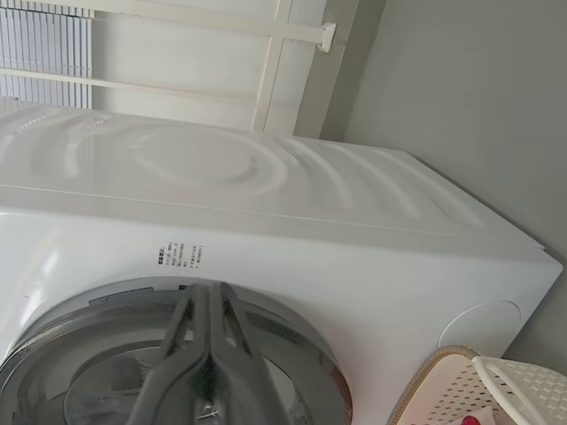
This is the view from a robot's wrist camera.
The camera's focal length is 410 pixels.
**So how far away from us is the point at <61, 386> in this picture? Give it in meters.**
~0.462 m.

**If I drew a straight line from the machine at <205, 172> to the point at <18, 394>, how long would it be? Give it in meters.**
~0.388 m.

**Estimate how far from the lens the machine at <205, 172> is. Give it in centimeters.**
~58.0 cm.

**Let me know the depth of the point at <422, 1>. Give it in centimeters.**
~103.9 cm.

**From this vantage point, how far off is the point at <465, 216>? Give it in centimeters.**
~64.0 cm.

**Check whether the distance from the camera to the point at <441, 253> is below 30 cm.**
No.

